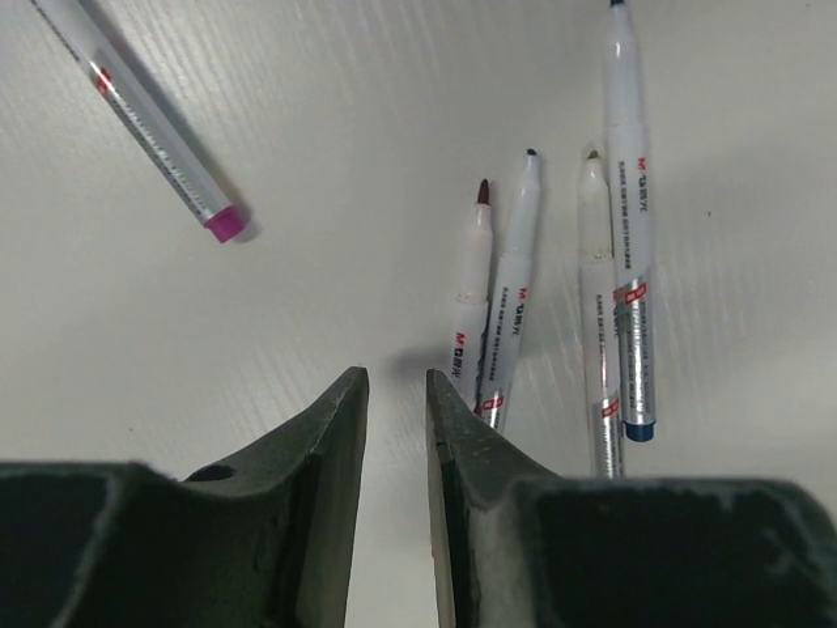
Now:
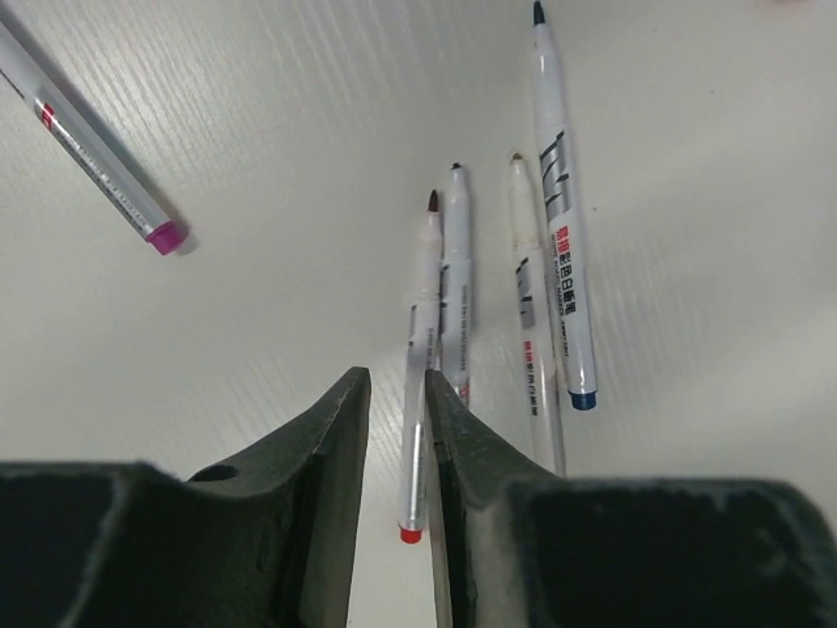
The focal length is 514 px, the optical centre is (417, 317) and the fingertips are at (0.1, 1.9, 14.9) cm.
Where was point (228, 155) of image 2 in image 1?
[298, 134]
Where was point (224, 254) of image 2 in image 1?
[285, 243]
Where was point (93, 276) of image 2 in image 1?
[146, 261]
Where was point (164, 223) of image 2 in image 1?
[224, 208]
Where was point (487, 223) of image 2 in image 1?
[553, 223]
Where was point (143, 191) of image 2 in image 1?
[203, 171]
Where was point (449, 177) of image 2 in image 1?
[521, 165]
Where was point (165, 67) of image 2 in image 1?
[234, 30]
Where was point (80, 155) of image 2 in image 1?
[137, 127]
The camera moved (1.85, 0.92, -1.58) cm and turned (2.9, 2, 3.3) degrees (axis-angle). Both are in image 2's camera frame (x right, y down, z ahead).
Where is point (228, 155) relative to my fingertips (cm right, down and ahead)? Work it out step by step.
Match in image 1: (298, 134)
Lens distortion: small
With the camera's turn undone = (298, 134) rotated by (-2.9, -2, -3.3) degrees = (271, 169)
Shift in x = 271 − 228 = 43 px
Pixels from centre = 271 − 417 = -146 px
Depth = (focal length × move right − pixels from centre × move ahead) ÷ shift = (514 × 1.85 − (-146) × (-1.58)) ÷ 43 = (950.9 − 230.68) ÷ 43 = 720.22 ÷ 43 = 16.7 cm
Right of the camera = (x − centre x) × depth ÷ focal length = (228 − 417) × 16.7 ÷ 514 = -6.1 cm
Down from the camera = (y − centre y) × depth ÷ focal length = (155 − 317) × 16.7 ÷ 514 = -5.3 cm
From the fingertips = (right, down, depth) − fingertips = (-6.1, -5.3, 16.7) − (0.1, 1.9, 14.9) = (-6.2, -7.2, 1.8) cm
Between the fingers? no
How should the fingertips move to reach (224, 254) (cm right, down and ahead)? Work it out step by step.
Match in image 1: (285, 243)
Lens distortion: small
With the camera's turn undone = (285, 243) rotated by (-2.9, -2, -3.3) degrees = (263, 277)
Shift in x = 263 − 224 = 39 px
Pixels from centre = 263 − 417 = -154 px
Depth = (focal length × move right − pixels from centre × move ahead) ÷ shift = (514 × 1.85 − (-154) × (-1.58)) ÷ 39 = (950.9 − 243.32) ÷ 39 = 707.58 ÷ 39 = 18.1 cm
Right of the camera = (x − centre x) × depth ÷ focal length = (224 − 417) × 18.1 ÷ 514 = -6.8 cm
Down from the camera = (y − centre y) × depth ÷ focal length = (254 − 317) × 18.1 ÷ 514 = -2.2 cm
From the fingertips = (right, down, depth) − fingertips = (-6.8, -2.2, 18.1) − (0.1, 1.9, 14.9) = (-6.9, -4.1, 3.2) cm
Between the fingers? no
